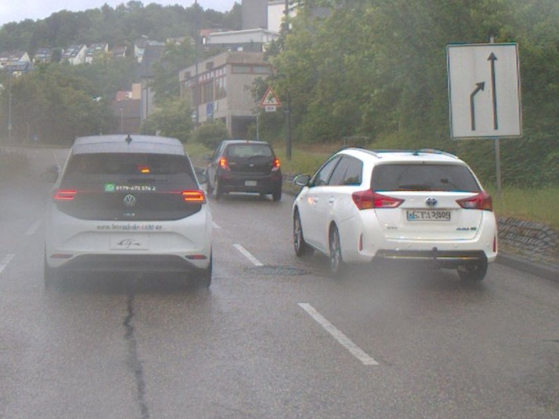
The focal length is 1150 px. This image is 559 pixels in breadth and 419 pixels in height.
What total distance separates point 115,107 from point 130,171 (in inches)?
24.2

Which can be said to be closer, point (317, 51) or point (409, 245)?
point (409, 245)

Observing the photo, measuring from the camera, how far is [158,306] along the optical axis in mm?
10990

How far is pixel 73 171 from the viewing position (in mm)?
11149

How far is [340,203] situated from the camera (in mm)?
13518

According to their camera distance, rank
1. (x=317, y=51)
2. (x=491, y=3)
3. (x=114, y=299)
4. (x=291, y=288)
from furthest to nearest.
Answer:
1. (x=317, y=51)
2. (x=491, y=3)
3. (x=291, y=288)
4. (x=114, y=299)

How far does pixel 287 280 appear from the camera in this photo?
1310cm

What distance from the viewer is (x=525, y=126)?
67.6 ft

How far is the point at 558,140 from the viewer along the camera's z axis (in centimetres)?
2212

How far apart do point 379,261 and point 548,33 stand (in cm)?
1156

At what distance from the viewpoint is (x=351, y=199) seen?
42.6 feet

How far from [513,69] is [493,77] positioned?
0.38 meters

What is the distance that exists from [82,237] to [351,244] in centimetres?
315

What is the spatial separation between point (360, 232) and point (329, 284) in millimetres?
640

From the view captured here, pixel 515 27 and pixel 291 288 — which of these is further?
pixel 515 27

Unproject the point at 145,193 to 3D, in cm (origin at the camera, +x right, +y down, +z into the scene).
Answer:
(-131, -15, 1118)

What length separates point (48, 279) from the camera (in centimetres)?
1111

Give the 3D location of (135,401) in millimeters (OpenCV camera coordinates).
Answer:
(-1387, 1758, 11085)

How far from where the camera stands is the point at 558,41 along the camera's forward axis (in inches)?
875

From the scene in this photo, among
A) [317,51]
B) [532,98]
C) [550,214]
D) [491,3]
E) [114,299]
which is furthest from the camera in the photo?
[317,51]

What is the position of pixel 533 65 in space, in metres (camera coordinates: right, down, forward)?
(4.72, -2.57, 22.03)

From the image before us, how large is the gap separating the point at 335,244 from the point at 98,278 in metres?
3.48

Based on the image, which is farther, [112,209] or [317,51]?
[317,51]
